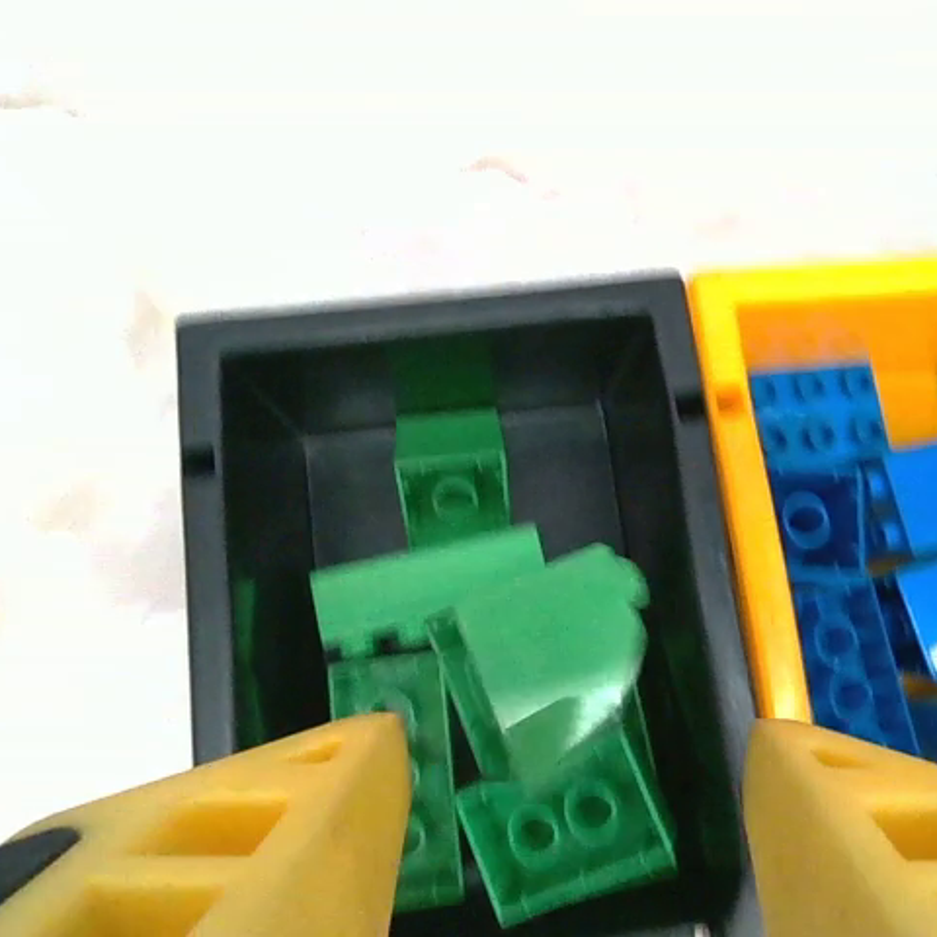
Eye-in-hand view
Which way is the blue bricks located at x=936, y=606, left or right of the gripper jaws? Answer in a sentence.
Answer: The blue bricks located at x=936, y=606 is positioned to the gripper's right.
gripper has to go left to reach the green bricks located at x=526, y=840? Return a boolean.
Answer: True
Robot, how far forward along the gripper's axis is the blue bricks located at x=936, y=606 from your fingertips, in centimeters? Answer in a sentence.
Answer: The blue bricks located at x=936, y=606 lies ahead of the gripper tips, along the gripper axis, by 11.4 centimeters.
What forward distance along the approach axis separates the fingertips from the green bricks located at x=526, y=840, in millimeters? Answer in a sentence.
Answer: The fingertips would come level with the green bricks located at x=526, y=840 after a forward move of 64 millimeters.
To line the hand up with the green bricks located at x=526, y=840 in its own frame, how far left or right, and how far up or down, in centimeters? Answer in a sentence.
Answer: In gripper coordinates, pointing the fingers straight at the green bricks located at x=526, y=840 calls for a shift of 1.3 centimeters to the left and 9.6 centimeters down.
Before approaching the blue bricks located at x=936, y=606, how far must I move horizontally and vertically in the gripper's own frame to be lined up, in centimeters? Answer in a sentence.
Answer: The in-plane displacement from the gripper axis to the blue bricks located at x=936, y=606 amounts to 10.4 centimeters to the right and 6.0 centimeters down.
